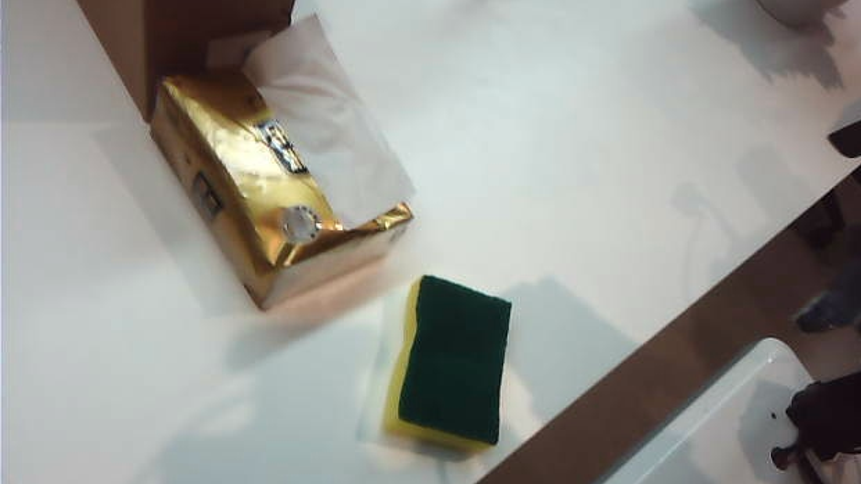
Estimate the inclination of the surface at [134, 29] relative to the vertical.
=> 3°
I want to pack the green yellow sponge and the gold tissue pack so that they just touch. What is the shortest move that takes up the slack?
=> 30mm
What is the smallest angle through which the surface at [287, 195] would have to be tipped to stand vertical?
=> 77°
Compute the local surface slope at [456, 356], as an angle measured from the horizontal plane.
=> 4°
